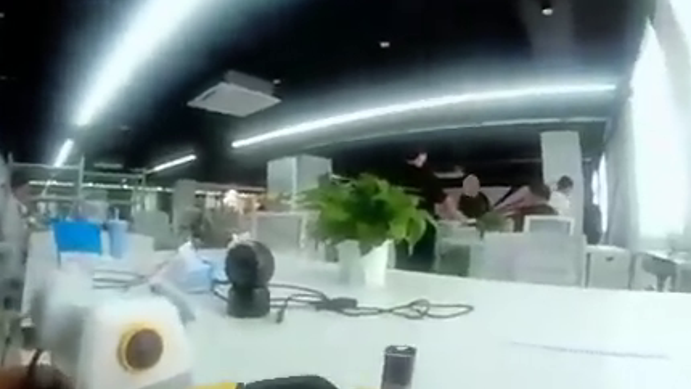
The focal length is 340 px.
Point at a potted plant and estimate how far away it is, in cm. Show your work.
Pixel: (365, 214)
Edges: (333, 245), (414, 196)
Apparent size = √((414 - 333)² + (245 - 196)²) = 95 px
Real size ≈ 26.7 cm
Depth = focal length · real size / apparent size = 340 · 26.7 / 95 = 95.6 cm
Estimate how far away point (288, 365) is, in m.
0.403
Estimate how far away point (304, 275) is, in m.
1.116
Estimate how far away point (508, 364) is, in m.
0.378
